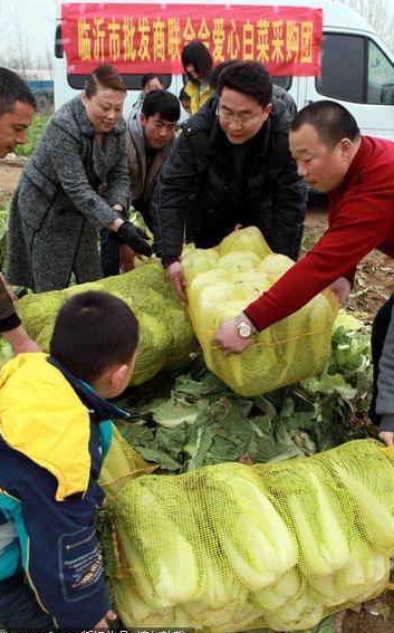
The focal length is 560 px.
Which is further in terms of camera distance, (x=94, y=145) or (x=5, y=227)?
(x=5, y=227)

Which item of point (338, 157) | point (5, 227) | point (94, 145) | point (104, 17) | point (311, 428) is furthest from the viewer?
point (104, 17)

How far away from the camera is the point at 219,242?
135 inches

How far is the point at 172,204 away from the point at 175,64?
21.7ft

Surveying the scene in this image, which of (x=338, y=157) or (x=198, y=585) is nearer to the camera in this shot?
(x=198, y=585)

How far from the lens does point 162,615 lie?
1984 millimetres

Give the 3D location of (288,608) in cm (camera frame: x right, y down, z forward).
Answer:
(34, 109, 210)

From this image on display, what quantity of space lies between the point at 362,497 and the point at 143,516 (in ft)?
2.70

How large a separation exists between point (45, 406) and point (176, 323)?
1.43 meters

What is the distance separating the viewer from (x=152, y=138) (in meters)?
3.83

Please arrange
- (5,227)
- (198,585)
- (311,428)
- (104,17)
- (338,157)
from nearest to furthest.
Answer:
1. (198,585)
2. (338,157)
3. (311,428)
4. (5,227)
5. (104,17)

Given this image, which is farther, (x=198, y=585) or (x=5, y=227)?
(x=5, y=227)

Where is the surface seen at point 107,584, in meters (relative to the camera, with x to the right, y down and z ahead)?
(-0.32, 0.96, 2.04)

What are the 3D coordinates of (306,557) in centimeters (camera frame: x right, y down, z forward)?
(39, 85, 199)

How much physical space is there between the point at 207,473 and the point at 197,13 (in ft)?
27.2

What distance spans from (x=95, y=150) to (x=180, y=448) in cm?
190

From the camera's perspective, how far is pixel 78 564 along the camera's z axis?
1602mm

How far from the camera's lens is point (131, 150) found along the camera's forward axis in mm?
3939

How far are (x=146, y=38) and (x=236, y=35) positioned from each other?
1371 millimetres

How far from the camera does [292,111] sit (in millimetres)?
3623

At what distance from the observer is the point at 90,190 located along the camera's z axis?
329cm

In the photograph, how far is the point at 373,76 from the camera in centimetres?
871

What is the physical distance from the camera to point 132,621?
78.1 inches
